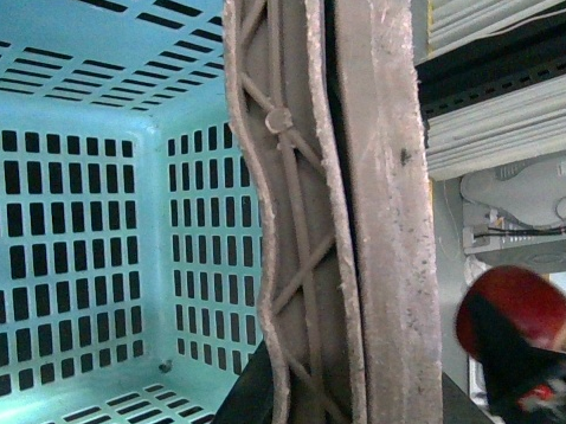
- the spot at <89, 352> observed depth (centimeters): 33.4
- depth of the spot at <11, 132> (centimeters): 29.7
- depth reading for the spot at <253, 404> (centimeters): 7.2
